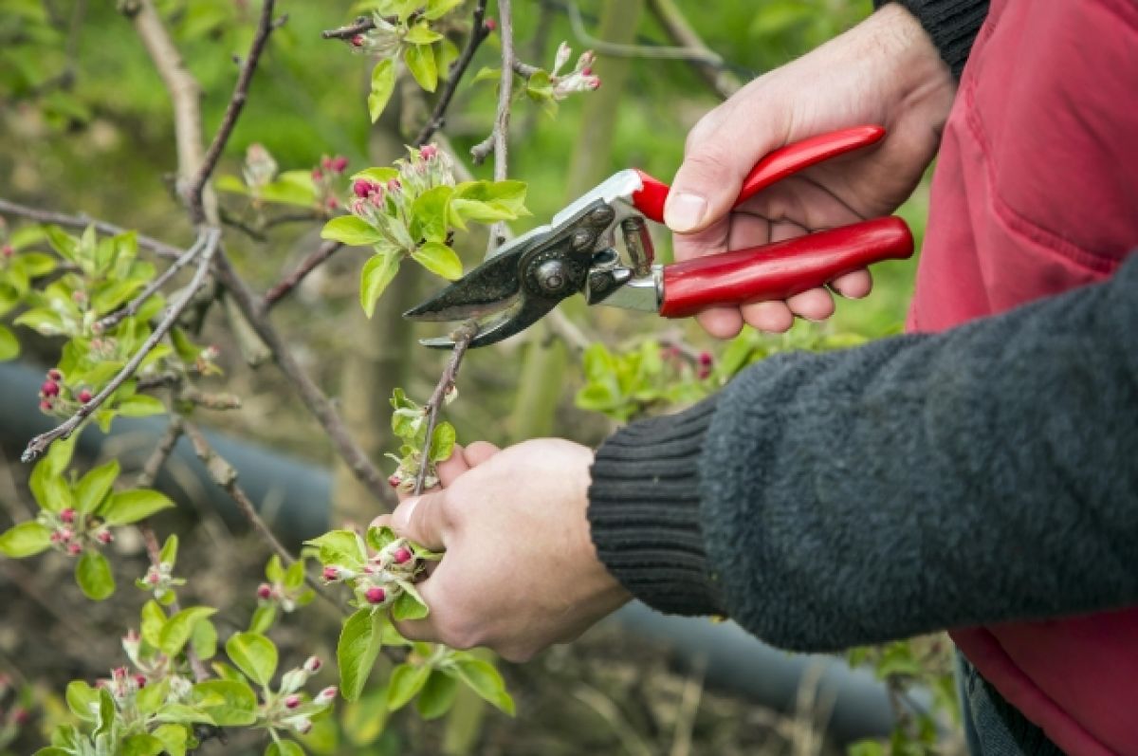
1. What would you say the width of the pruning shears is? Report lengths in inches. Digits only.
2.5
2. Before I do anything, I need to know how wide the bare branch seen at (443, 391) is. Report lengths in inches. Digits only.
0.2
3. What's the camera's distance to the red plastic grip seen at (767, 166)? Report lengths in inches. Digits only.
30.4
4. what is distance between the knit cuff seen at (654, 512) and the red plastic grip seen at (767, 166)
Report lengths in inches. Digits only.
8.1
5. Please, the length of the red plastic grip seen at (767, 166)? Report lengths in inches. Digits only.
4.5
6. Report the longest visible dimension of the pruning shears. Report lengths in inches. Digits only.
8.7
